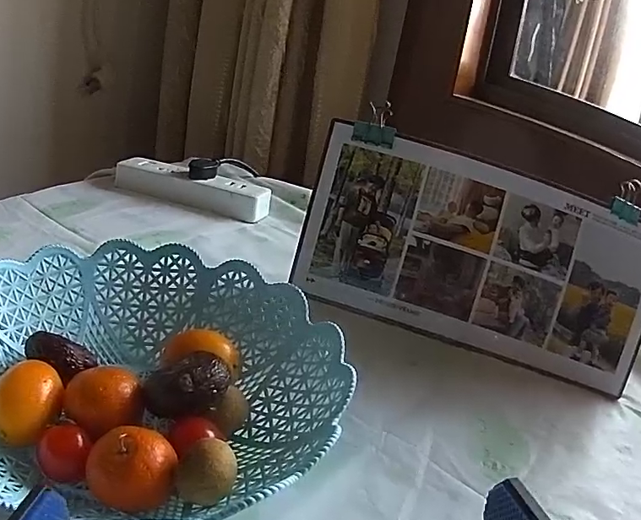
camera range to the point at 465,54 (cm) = 79.5
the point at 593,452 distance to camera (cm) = 30.2
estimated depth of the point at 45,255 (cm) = 28.5
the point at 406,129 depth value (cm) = 87.3
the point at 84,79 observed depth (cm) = 80.2
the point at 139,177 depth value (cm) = 57.1
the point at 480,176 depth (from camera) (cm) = 38.9
